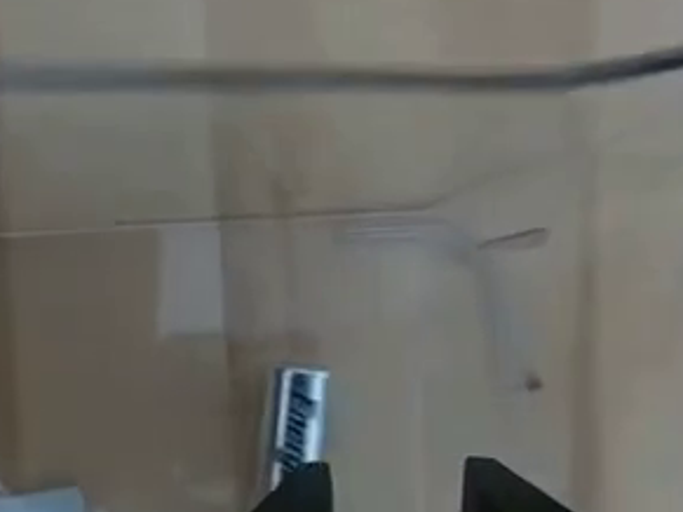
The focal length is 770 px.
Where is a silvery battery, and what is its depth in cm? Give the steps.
Pixel: (299, 384)
Endpoints: (263, 427), (322, 430)
Size in pixels = √((322 − 263)² + (430 − 427)²) = 59 px
Real size ≈ 1.3 cm
Distance = focal length × real size ÷ size in pixels = 770 × 1.3 ÷ 59 = 17.0 cm
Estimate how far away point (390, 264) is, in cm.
17.2
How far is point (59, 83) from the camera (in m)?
0.149
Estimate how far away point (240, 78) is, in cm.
15.9
